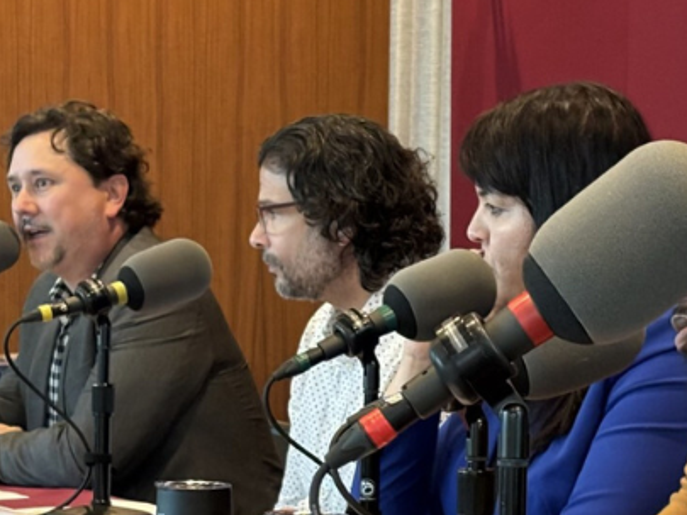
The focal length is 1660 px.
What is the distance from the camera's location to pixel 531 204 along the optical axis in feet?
7.09

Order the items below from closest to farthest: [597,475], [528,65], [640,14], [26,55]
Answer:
[597,475], [640,14], [528,65], [26,55]

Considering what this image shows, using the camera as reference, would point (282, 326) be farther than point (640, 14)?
Yes

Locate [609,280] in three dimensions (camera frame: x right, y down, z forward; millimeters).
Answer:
(175, 15, 1082)

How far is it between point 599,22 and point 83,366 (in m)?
1.58

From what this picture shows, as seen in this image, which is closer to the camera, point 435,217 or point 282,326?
point 435,217

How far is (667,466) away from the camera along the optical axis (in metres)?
1.88

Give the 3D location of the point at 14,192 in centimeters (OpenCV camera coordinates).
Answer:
(-73, -15, 378)

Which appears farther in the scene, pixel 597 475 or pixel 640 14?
pixel 640 14

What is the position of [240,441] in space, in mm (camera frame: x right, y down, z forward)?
(-192, 345, 3151)

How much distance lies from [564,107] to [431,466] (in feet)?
1.84

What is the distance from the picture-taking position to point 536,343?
3.61 feet

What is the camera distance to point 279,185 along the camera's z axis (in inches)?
122

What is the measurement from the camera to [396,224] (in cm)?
302

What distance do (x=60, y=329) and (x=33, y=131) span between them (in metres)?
0.56

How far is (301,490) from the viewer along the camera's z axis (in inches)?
109

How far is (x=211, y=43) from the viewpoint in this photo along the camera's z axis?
19.0 feet

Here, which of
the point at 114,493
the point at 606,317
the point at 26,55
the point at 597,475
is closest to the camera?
the point at 606,317

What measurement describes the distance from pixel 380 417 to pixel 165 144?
470 cm

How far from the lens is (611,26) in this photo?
4011 mm

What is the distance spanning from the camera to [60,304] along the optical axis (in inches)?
96.3

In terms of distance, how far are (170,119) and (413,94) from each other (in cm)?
84

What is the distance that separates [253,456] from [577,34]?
159 cm
